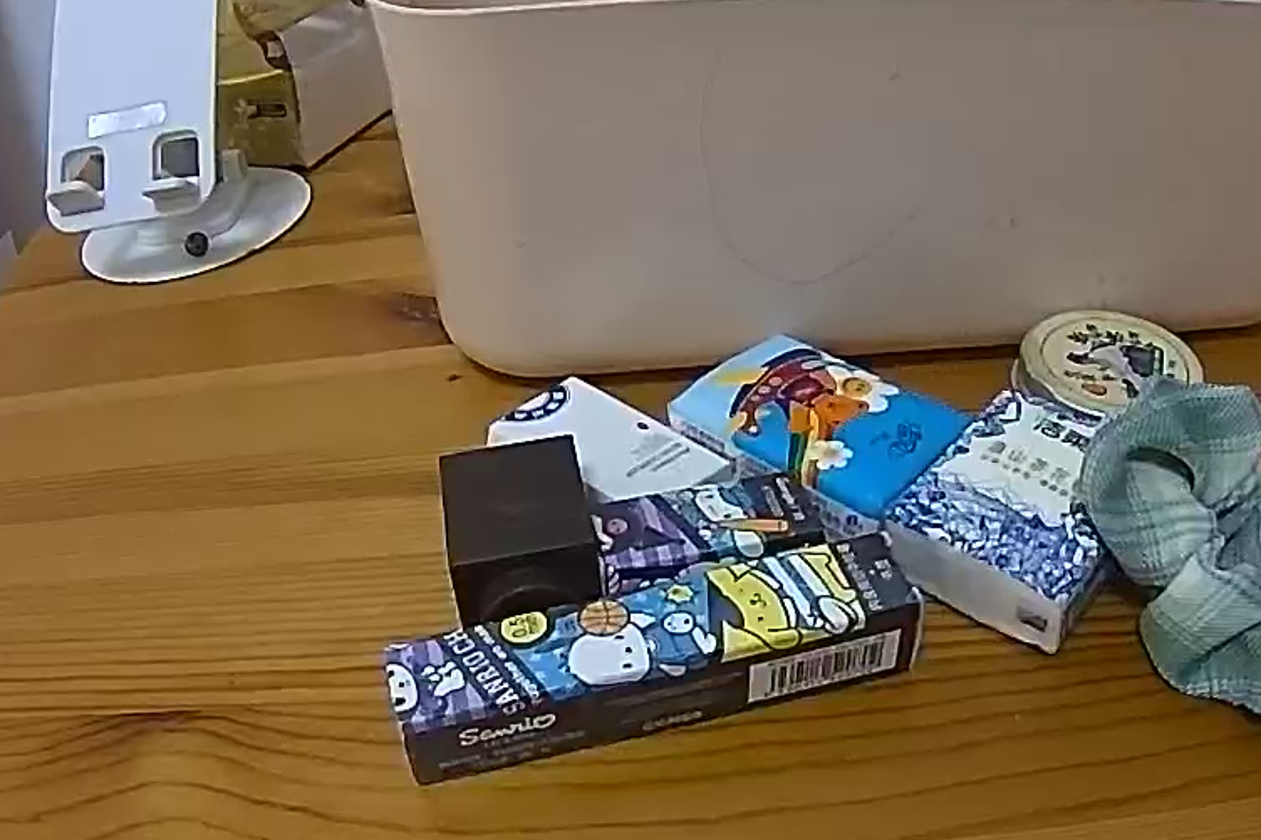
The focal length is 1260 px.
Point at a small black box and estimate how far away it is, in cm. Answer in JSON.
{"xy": [518, 528], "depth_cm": 26.8}
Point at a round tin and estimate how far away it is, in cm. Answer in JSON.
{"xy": [1105, 357], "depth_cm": 32.7}
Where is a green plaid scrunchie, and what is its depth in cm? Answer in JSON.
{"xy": [1256, 545], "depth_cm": 27.6}
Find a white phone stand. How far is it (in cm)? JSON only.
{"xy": [150, 101], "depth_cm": 39.1}
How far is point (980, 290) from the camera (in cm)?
33.8
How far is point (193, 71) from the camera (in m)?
0.39
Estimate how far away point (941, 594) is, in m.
0.28
